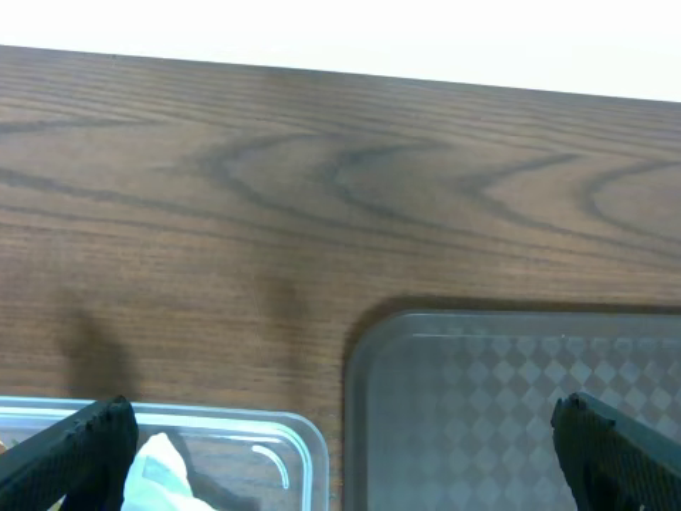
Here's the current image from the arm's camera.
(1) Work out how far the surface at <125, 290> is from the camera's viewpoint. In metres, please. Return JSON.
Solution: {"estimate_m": 0.306}
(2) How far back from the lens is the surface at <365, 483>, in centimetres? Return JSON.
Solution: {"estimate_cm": 27.0}
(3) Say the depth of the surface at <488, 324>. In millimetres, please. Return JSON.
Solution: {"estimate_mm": 309}
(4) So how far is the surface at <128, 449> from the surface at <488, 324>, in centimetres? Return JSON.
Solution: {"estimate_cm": 25.9}
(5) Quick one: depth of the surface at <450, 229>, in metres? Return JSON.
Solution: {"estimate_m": 0.339}
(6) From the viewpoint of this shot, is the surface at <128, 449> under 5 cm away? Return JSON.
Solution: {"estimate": false}
